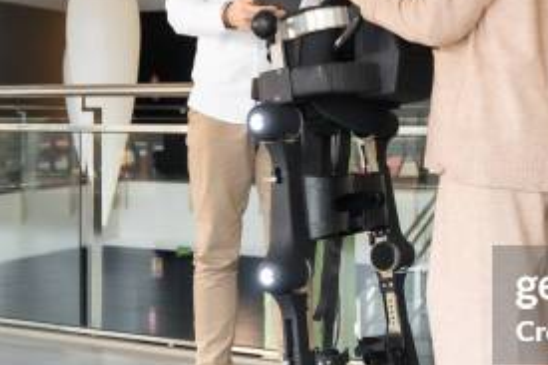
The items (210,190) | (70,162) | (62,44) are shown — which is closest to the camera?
(210,190)

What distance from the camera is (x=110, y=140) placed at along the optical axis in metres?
4.52

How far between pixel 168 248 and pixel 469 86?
3815 millimetres

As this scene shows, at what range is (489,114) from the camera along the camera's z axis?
7.20 feet

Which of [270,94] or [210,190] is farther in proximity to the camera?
[210,190]

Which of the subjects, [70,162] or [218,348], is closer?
[218,348]

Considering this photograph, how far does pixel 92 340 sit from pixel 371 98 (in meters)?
2.10

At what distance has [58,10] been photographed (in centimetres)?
1894

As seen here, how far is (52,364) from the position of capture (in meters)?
3.89

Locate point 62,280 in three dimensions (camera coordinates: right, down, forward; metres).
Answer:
(-0.81, 0.38, 4.78)

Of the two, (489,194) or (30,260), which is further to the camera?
(30,260)

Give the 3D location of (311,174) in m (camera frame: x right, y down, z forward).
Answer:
(0.08, -0.02, 2.51)

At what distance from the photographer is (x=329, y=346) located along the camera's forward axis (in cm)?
280

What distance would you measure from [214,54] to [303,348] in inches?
30.8

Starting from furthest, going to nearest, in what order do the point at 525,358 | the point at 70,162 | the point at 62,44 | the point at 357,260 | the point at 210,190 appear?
the point at 62,44, the point at 70,162, the point at 357,260, the point at 210,190, the point at 525,358

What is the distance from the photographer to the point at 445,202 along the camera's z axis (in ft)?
7.52

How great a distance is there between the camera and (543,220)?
222 centimetres

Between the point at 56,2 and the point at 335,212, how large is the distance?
51.4 ft

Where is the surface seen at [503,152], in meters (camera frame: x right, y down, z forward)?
(0.42, -0.05, 2.18)

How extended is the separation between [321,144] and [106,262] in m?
2.31

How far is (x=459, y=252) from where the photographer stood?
2261 mm

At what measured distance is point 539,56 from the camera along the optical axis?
7.15ft

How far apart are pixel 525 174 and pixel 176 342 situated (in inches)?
83.3
